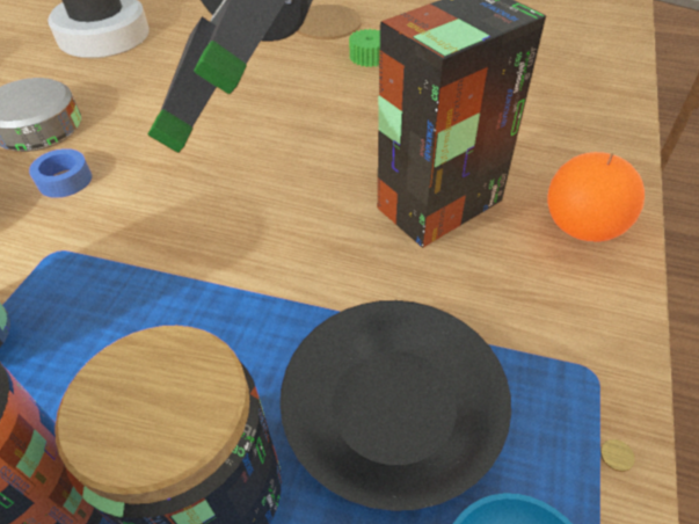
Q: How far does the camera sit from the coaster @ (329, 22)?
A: Roughly 73.5 cm.
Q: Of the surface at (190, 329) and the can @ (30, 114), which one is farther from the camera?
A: The can @ (30, 114).
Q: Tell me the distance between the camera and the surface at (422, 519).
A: Roughly 33.0 cm.
